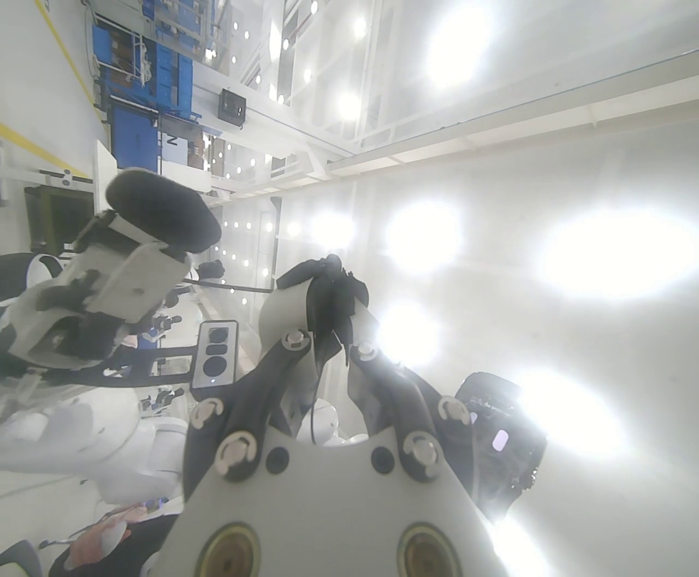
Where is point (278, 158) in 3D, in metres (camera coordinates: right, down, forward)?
(-1.550, -3.446, 6.573)

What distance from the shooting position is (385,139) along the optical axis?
4821 mm

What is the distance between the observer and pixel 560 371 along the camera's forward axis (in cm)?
269.9

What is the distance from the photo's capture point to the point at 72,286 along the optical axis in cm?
13.3

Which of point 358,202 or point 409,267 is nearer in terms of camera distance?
point 409,267

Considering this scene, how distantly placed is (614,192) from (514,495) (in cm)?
357.0

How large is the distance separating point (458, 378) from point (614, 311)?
73.38 inches

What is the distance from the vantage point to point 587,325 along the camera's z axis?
2.56 meters

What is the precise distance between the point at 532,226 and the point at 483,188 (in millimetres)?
880

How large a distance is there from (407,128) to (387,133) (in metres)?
0.47

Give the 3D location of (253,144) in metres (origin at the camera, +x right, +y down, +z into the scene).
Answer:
(-2.083, -3.579, 6.146)

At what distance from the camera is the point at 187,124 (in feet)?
17.36

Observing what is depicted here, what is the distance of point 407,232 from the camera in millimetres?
4410

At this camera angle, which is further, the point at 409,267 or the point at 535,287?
the point at 409,267

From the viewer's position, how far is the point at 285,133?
594.9cm

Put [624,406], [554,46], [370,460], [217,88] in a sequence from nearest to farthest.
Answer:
[370,460]
[624,406]
[554,46]
[217,88]

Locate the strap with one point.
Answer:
(234, 286)

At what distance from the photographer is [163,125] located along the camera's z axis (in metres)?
5.07
